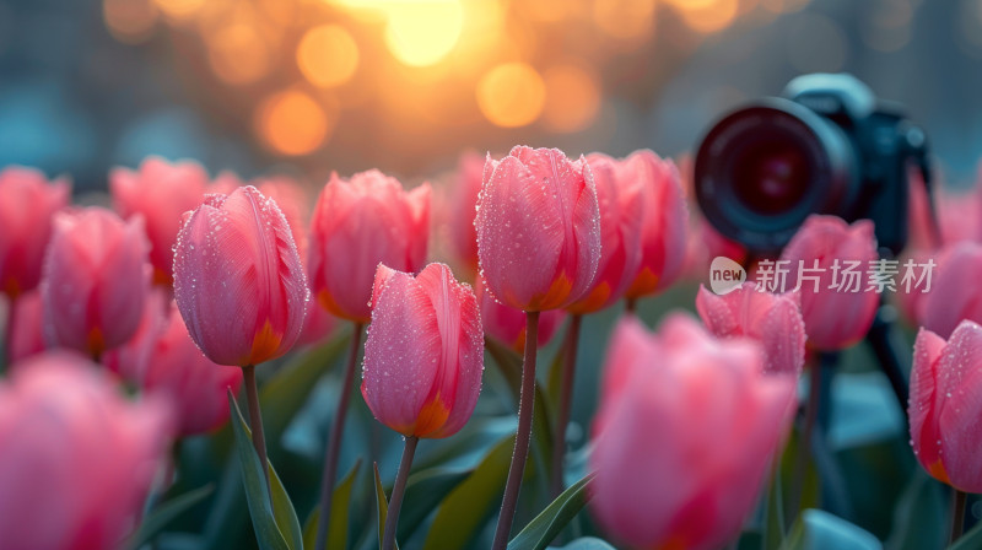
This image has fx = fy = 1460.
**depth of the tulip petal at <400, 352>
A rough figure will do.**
51 cm

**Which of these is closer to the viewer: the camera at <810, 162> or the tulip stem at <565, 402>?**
the tulip stem

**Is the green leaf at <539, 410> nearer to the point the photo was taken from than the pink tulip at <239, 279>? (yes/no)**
no

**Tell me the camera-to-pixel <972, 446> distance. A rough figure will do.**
51 cm

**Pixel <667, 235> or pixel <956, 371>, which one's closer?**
pixel <956, 371>

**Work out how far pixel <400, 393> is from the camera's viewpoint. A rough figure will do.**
51 cm

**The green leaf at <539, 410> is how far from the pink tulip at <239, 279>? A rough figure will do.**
16 cm

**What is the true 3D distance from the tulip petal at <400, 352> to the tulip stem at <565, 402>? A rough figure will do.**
14 cm

